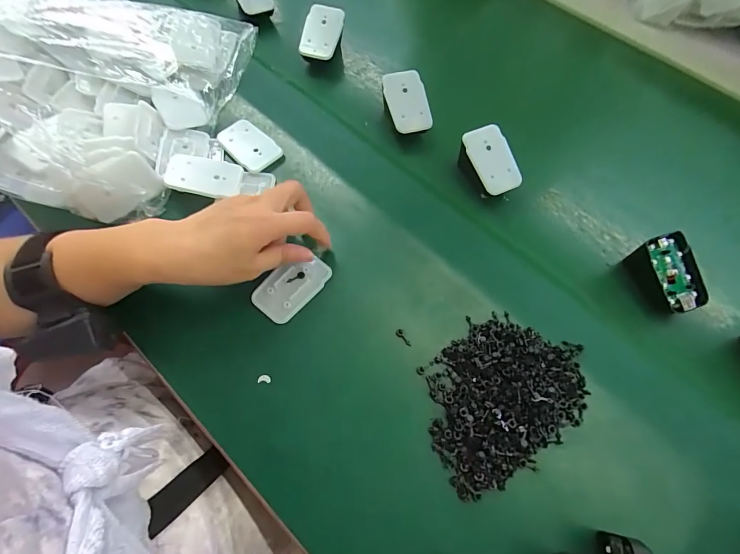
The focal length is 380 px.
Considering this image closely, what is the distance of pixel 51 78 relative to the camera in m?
0.38

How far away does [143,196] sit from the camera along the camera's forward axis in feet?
1.17

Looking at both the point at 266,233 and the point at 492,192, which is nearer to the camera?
the point at 266,233

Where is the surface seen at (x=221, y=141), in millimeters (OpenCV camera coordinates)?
(-157, -143, 399)

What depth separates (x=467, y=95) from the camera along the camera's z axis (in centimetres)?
83.4

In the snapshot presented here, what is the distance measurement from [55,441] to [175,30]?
1.342 feet

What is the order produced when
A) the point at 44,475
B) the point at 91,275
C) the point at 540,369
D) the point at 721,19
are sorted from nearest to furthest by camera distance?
the point at 44,475, the point at 91,275, the point at 540,369, the point at 721,19

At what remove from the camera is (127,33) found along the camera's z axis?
15.49 inches

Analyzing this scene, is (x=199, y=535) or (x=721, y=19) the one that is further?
(x=721, y=19)

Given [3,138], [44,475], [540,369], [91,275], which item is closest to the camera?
[44,475]

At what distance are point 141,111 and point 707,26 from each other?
690mm

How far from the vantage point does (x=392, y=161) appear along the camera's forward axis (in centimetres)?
42.3

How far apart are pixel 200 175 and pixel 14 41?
0.727 feet

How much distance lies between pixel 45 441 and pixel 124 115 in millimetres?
309

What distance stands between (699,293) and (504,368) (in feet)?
0.62

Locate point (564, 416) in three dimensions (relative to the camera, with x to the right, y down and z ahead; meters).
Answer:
(0.154, 0.110, 0.300)

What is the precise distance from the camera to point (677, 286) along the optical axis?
33.3 cm

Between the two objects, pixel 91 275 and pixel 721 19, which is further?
pixel 721 19

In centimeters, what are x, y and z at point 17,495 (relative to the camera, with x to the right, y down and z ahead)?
(-16.6, 10.3, 17.8)

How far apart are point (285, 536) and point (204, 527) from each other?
9.2 centimetres

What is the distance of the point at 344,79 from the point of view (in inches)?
17.76

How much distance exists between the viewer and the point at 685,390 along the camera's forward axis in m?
0.33

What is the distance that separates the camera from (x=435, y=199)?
39.9 cm
